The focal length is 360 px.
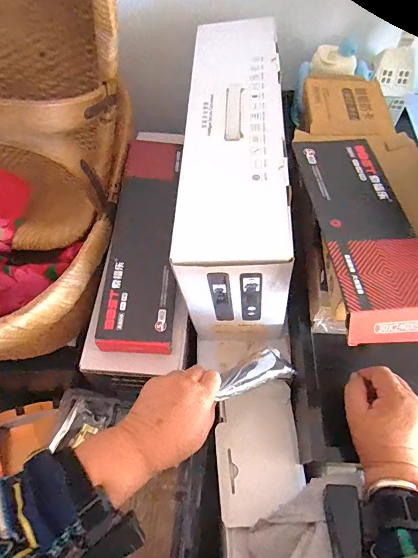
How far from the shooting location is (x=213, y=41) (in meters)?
0.568

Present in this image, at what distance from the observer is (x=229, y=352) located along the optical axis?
55.1 cm

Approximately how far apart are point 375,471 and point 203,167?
0.380m

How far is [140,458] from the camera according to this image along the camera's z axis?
353 mm

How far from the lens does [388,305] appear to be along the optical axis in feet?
1.042

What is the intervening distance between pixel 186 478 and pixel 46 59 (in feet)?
2.614

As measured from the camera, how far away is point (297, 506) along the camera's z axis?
1.282 ft

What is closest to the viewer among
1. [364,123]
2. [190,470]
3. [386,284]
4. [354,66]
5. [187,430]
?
[386,284]

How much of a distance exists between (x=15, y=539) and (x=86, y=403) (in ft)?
1.095

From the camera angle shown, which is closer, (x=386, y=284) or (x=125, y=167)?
(x=386, y=284)

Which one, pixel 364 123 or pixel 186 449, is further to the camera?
pixel 364 123

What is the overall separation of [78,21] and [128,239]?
0.421 m

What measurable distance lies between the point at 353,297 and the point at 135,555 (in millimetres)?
483

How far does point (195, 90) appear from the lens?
51.2cm

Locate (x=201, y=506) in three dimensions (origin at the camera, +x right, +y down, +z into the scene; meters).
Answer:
(-0.012, 0.341, 0.545)

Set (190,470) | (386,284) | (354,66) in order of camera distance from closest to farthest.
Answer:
(386,284) → (190,470) → (354,66)

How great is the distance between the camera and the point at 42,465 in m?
0.340

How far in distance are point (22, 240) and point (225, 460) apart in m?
0.493

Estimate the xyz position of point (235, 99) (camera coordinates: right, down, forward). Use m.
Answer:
(0.035, -0.244, 0.495)

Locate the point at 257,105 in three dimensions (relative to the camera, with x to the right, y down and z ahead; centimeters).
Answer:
(6.5, -23.2, 48.7)

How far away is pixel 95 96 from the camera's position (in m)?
0.518

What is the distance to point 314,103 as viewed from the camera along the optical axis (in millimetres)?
527

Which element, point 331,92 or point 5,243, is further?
point 5,243
